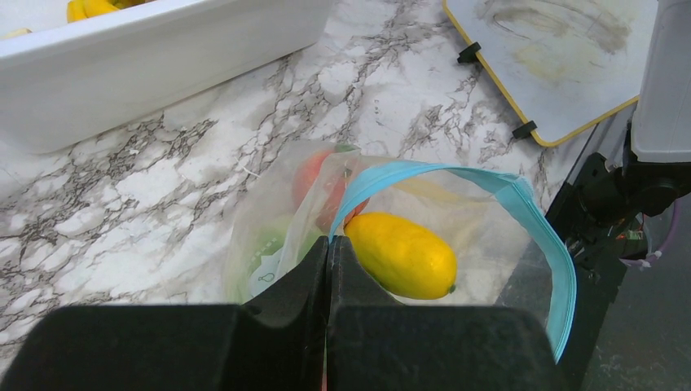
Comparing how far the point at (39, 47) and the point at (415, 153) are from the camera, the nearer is the point at (39, 47).
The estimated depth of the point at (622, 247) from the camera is 0.487 m.
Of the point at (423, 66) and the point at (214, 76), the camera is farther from the point at (423, 66).
